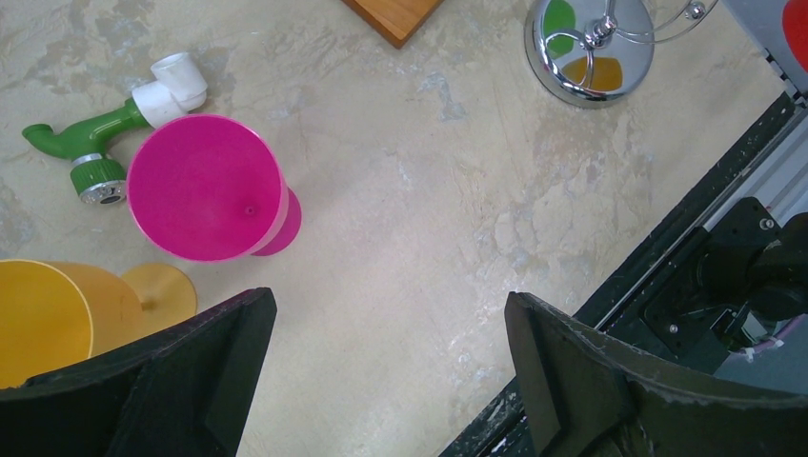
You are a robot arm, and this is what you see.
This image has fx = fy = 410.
the green fitting at (76, 147) distance from fingertips ... 13.7 inches
the yellow cup at (51, 335) side-to-side offset ... 9.4 inches to the left
